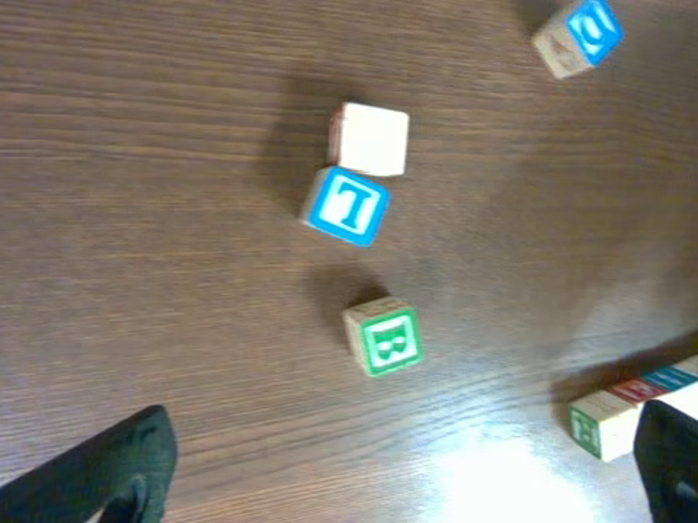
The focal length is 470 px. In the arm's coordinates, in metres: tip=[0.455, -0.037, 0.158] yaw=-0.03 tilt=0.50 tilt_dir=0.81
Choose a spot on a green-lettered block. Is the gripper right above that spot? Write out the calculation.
Green-lettered block: pixel (383, 324)
Going straight down, the gripper lands at: (301, 297)
Error right in the picture ≈ 0.036 m
Error up in the picture ≈ -0.011 m
Picture right, in the arm's axes = (cos(yaw), sin(yaw)) = (cos(-0.03), sin(-0.03)) = (1.000, -0.030)
Picture up, in the arm's axes = (-sin(yaw), cos(yaw)) = (0.030, 1.000)
Move = error right × picture right + error up × picture up = 0.036 × (1.000, -0.030) + (-0.011) × (0.030, 1.000) = (0.036, -0.012) m
New position = tip + move = (0.455, -0.037) + (0.036, -0.012) = (0.491, -0.049) m
Length of the move = √(0.036² + (-0.012)²) = 0.038 m
Lined up (within 0.02 m)? 0.038 ≥ 0.02, so no
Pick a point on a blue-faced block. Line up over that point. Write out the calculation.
Blue-faced block: pixel (346, 202)
Going straight down, the gripper lands at: (301, 297)
Error right in the picture ≈ 0.018 m
Error up in the picture ≈ 0.050 m
Picture right, in the arm's axes = (cos(yaw), sin(yaw)) = (cos(-0.03), sin(-0.03)) = (1.000, -0.030)
Picture up, in the arm's axes = (-sin(yaw), cos(yaw)) = (0.030, 1.000)
Move = error right × picture right + error up × picture up = 0.018 × (1.000, -0.030) + 0.050 × (0.030, 1.000) = (0.019, 0.049) m
New position = tip + move = (0.455, -0.037) + (0.019, 0.049) = (0.474, 0.012) m
Length of the move = √(0.019² + 0.049²) = 0.053 m
Lined up before moving (within 0.02 m)? 0.053 ≥ 0.02, so no
